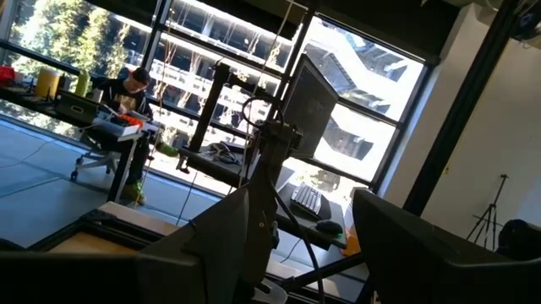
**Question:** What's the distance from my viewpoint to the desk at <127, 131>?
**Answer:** 187.0 cm

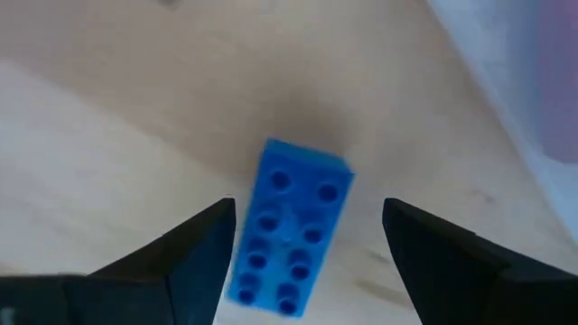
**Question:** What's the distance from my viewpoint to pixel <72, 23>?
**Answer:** 10.7 cm

